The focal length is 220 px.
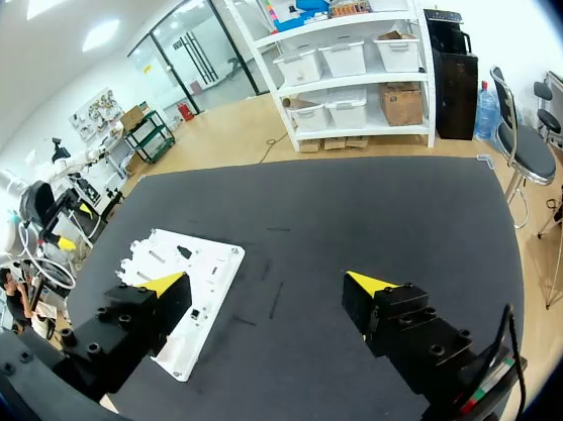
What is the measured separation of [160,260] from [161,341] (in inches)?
14.98

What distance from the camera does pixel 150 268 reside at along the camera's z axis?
40.4cm

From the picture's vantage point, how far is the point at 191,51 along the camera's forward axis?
260.6cm

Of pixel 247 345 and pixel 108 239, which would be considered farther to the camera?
pixel 108 239

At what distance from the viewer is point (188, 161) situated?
2329 millimetres

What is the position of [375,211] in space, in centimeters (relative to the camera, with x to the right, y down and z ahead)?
(14.8, 0.3, 31.5)

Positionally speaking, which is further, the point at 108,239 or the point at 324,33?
the point at 324,33

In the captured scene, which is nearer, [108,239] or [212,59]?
[108,239]

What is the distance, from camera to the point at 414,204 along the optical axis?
29.3cm

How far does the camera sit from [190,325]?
28.8 centimetres

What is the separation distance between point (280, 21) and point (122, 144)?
138.70 inches

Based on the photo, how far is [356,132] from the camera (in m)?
1.40

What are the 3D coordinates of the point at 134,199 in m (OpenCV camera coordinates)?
(-0.573, -0.038, 0.698)

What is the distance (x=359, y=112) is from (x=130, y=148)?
3.82 meters

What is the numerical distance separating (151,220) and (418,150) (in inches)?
61.83

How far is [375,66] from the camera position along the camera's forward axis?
109.5cm

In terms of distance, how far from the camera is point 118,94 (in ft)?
9.06
